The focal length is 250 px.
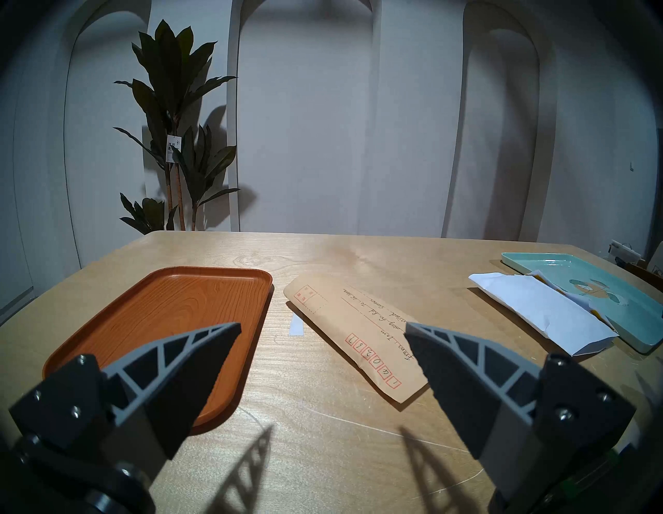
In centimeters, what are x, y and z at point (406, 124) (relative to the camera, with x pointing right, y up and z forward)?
(44.5, 73.4, 134.9)

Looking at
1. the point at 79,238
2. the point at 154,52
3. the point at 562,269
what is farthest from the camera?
the point at 79,238

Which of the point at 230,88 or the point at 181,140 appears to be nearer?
the point at 181,140

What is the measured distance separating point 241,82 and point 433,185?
1287mm

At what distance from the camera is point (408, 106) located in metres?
1.32

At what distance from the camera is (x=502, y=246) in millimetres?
581

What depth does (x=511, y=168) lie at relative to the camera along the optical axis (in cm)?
166.3

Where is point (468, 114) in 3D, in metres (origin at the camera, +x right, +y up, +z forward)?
(0.939, 0.938, 1.528)

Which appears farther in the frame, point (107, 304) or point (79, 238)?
point (79, 238)

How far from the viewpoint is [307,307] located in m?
0.26

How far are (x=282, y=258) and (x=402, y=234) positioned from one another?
1253 millimetres

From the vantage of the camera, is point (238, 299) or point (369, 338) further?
point (238, 299)

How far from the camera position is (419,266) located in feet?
1.42

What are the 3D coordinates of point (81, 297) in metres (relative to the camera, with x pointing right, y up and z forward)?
(-0.321, -0.055, 0.275)

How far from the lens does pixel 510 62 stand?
141.5 centimetres

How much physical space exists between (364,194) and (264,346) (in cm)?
142.7

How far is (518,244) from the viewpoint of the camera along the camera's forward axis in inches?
24.34

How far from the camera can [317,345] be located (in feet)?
0.77

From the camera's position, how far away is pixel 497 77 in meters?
1.45

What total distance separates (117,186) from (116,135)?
12.44 inches

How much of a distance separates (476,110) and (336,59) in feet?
3.21

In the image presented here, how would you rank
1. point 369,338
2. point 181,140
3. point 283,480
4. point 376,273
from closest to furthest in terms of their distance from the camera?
point 283,480 → point 369,338 → point 376,273 → point 181,140

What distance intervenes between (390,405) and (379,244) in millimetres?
399
